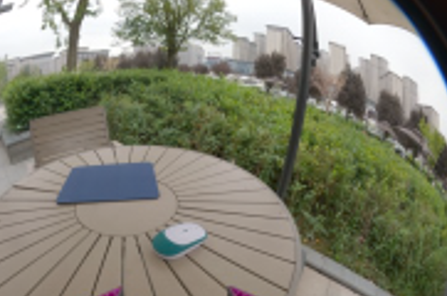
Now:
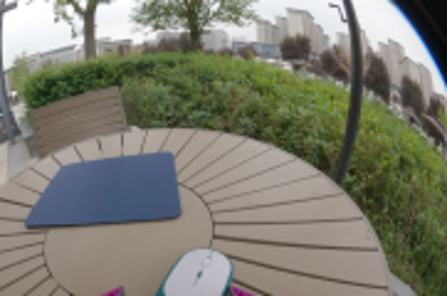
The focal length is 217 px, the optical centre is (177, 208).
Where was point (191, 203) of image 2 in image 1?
[165, 191]
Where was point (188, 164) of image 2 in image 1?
[163, 169]
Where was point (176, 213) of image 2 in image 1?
[156, 195]
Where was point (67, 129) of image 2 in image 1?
[60, 139]
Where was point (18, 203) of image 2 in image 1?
[42, 190]
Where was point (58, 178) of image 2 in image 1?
[73, 175]
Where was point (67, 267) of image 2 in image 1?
[94, 222]
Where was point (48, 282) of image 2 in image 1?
[82, 230]
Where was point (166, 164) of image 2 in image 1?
[148, 169]
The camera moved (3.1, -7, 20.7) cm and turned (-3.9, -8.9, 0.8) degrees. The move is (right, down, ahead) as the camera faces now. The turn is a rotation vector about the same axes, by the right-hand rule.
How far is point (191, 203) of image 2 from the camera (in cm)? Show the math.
In image 1: (165, 191)
Lens distortion: small
With the camera's turn undone = (165, 191) rotated by (3.9, 8.9, -0.8) degrees = (198, 176)
Shift in y = 176 - 203 = -27 px
Pixels from centre = 176 - 208 = -32 px
Depth = (focal length · move down - pixels from centre · move ahead) / shift = (217 · (-7) - (-32) · 20.7) / (-27) = (-1519 - (-662.4)) / (-27) = -856.6 / (-27) = 31.7 cm
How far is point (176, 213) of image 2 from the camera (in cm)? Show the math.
In image 1: (156, 195)
Lens distortion: small
With the camera's turn undone = (156, 195) rotated by (3.9, 8.9, -0.8) degrees = (189, 180)
Shift in y = 180 - 213 = -33 px
Pixels from centre = 180 - 208 = -28 px
Depth = (focal length · move down - pixels from centre · move ahead) / shift = (217 · (-7) - (-28) · 20.7) / (-33) = (-1519 - (-579.6)) / (-33) = -939.4 / (-33) = 28.5 cm
